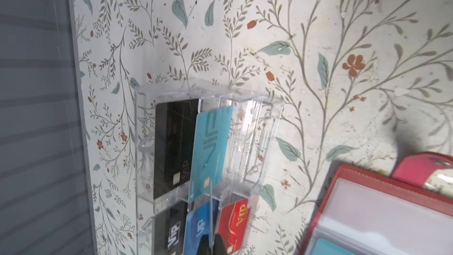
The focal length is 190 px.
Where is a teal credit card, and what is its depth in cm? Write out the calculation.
Location: (215, 120)
Endpoints: (202, 193), (215, 109)
Span in the image = √((215 - 202)² + (193 - 109)²) = 85 px
Physical span ≈ 8.5 cm
Depth = focal length × physical span / span in the image = 190 × 8.5 / 85 = 19.0 cm
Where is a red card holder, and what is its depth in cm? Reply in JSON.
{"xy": [369, 204], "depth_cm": 17.8}
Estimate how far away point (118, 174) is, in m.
0.37
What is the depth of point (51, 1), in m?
0.32
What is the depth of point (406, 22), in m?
0.14
